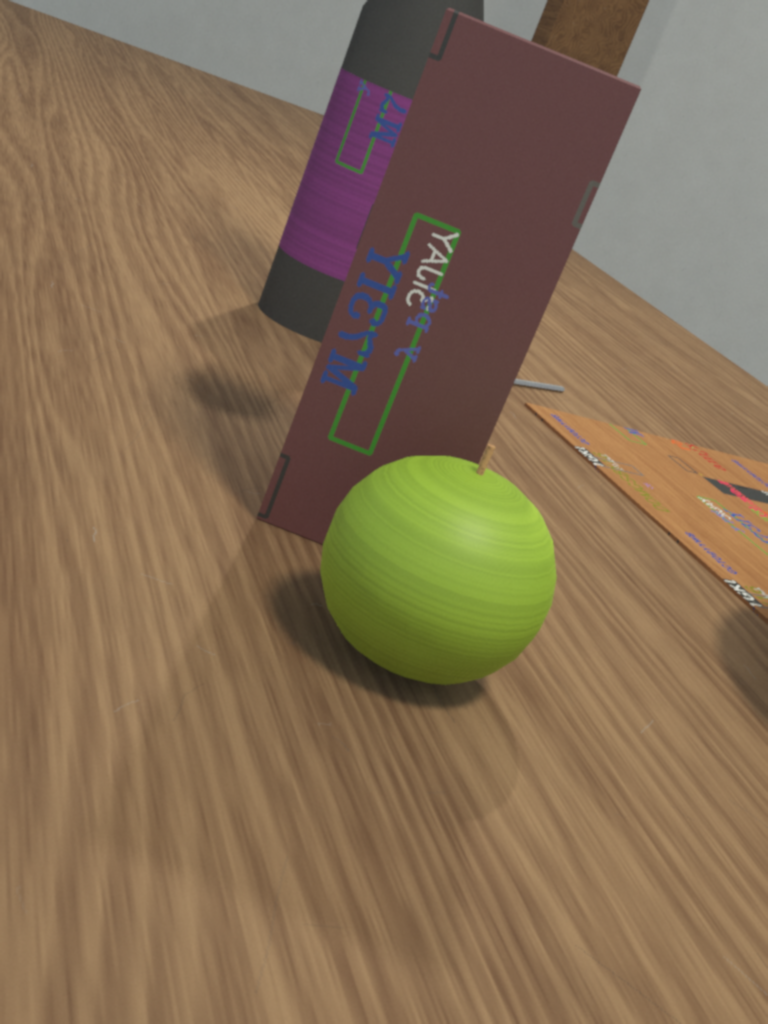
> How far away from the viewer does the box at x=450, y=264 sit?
466 mm
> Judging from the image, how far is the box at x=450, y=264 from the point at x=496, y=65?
69 mm
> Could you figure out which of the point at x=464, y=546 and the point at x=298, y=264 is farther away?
the point at x=298, y=264
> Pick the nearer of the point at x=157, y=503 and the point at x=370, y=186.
the point at x=157, y=503
